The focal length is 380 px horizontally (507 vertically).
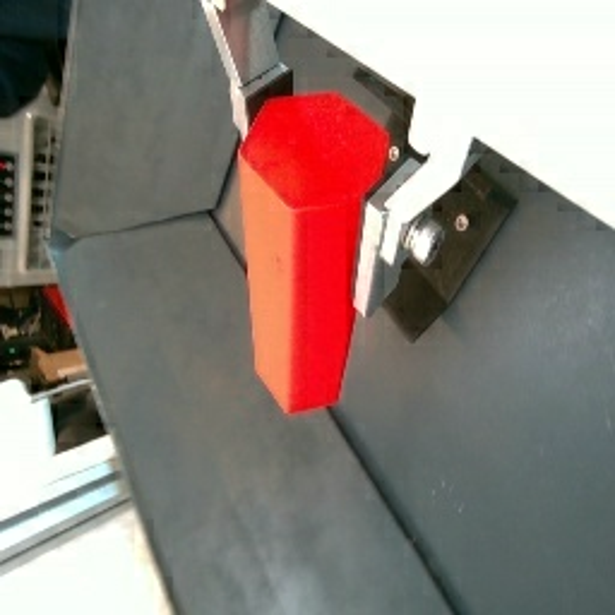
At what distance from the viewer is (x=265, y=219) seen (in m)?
0.123

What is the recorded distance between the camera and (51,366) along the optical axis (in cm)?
187.5

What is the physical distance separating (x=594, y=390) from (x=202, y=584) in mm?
347

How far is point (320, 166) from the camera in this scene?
12.0 cm

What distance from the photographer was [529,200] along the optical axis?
27.1cm

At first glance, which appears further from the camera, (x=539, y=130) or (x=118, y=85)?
(x=118, y=85)

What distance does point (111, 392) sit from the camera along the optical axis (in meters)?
0.438

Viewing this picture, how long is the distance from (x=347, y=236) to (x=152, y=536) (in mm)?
363

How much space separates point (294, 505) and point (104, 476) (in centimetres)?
23.9

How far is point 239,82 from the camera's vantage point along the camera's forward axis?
134mm

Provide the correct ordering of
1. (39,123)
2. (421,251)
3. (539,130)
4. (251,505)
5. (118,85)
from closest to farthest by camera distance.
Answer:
(539,130) → (421,251) → (251,505) → (118,85) → (39,123)

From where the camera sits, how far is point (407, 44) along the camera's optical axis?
0.240 ft

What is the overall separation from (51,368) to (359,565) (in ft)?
6.586

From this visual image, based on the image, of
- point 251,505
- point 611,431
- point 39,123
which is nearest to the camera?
point 611,431

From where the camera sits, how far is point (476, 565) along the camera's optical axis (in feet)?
1.027

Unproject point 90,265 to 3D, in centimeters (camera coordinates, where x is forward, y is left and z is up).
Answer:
(51.0, 28.8, 4.3)

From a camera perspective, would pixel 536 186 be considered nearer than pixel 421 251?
No

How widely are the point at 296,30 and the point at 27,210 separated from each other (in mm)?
1024

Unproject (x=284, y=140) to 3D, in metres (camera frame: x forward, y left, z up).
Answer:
(0.127, 0.005, 0.043)

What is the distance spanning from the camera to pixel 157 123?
18.18 inches

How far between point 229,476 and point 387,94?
0.305 meters

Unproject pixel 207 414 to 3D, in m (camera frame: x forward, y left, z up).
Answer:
(0.411, 0.102, -0.088)
